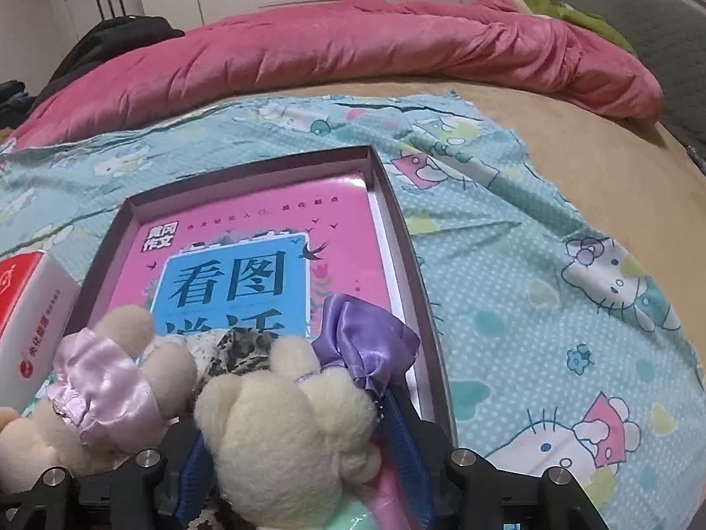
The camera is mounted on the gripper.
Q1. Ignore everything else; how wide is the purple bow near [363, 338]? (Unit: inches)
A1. 1.5 inches

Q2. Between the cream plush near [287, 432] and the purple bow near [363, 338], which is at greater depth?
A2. The purple bow

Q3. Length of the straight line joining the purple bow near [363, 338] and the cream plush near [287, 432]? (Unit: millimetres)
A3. 46 millimetres

